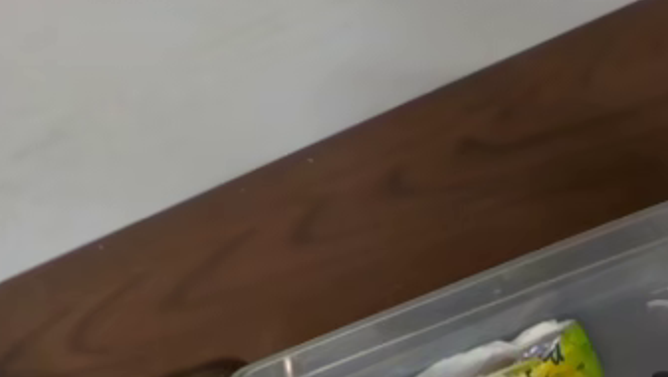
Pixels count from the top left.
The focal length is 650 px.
Does the gap between the lens and the spot at pixel (429, 68) exceed 1000 millimetres? Answer yes or no. No
What's the depth of the spot at pixel (40, 141) in this frame? 558 millimetres
What's the camera depth reading for the spot at pixel (349, 157)? 616 millimetres
Please tell me the depth of the spot at pixel (419, 52) as seen from the camera. 581 millimetres
In three-dimensional space, how far apart are the spot at pixel (349, 157) and the spot at pixel (550, 183)? 184 millimetres
Checking: how far is the spot at pixel (280, 274) from my camera right now? 574 millimetres
What's the distance to the spot at pixel (207, 133) from the camera position? 596 millimetres
